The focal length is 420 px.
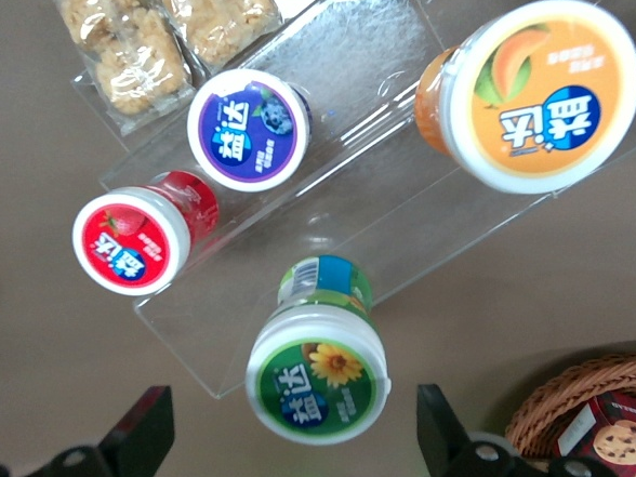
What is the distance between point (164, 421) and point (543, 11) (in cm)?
16.7

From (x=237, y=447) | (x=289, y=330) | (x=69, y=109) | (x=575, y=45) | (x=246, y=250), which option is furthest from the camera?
(x=237, y=447)

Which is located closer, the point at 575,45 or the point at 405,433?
the point at 575,45

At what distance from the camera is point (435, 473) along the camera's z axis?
0.114 meters

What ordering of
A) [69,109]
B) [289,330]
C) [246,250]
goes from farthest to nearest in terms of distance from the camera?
1. [69,109]
2. [246,250]
3. [289,330]

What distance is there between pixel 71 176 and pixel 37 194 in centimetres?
4.0

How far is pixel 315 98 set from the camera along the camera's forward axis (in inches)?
13.42

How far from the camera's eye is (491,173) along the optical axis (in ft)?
0.422

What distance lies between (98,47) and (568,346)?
1.561ft

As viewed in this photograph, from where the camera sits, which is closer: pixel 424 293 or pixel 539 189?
pixel 539 189

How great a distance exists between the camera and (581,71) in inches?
4.60

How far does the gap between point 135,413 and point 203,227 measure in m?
0.152

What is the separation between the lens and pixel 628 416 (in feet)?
1.059

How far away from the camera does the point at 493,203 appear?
324 millimetres

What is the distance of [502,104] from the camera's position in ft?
0.398

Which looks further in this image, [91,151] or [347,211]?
[91,151]

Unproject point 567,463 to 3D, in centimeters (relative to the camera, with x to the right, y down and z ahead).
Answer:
(5.5, 5.0, 8.9)

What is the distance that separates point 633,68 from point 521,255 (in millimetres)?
281

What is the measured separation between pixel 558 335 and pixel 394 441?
0.201m

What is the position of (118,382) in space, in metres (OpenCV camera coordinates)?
(-0.212, 0.154, 0.442)

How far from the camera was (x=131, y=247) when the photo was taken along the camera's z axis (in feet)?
0.688

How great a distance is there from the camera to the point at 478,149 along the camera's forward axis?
0.415 ft

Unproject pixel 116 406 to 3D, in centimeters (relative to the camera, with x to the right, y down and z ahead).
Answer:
(-22.0, 18.3, 45.1)
